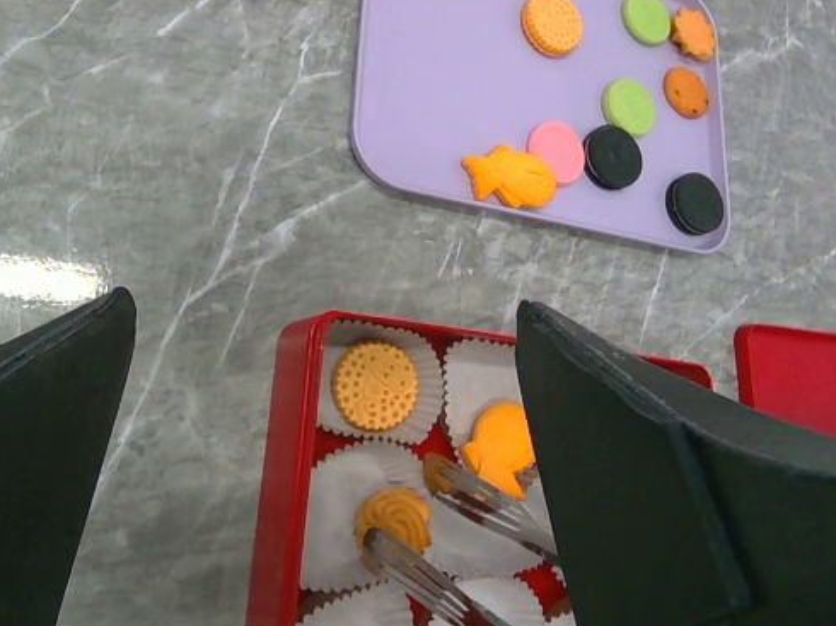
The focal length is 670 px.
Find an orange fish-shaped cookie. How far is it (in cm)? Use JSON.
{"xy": [519, 178], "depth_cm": 42.3}
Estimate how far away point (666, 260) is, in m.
0.482
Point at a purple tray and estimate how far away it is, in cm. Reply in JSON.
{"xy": [451, 82], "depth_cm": 43.8}
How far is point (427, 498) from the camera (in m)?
0.346
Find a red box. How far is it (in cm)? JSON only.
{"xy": [301, 442], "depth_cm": 30.0}
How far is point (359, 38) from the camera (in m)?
0.414
